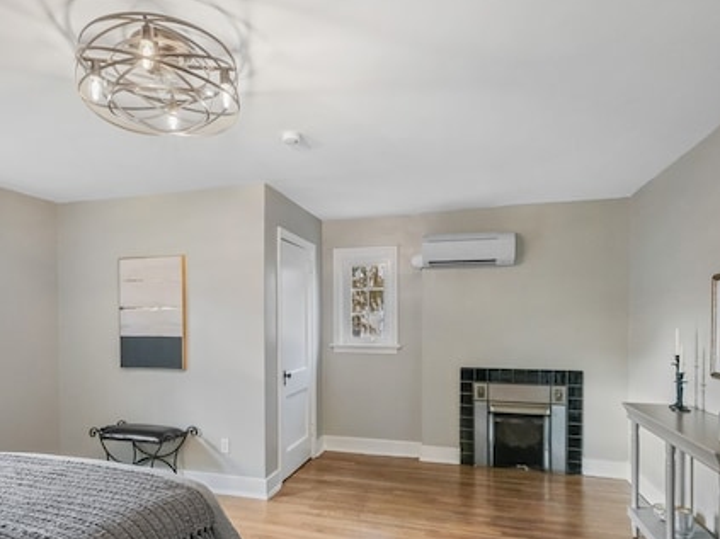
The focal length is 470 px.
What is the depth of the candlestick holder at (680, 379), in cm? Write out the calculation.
Edges: (675, 354), (679, 412)
Physical size: about 33.4 cm
Size in the image = sqrt((679 - 675)^2 + (412 - 354)^2) = 58 px
Distance = focal length * physical size / size in the image = 470 * 33.4 / 58 = 270.7 cm
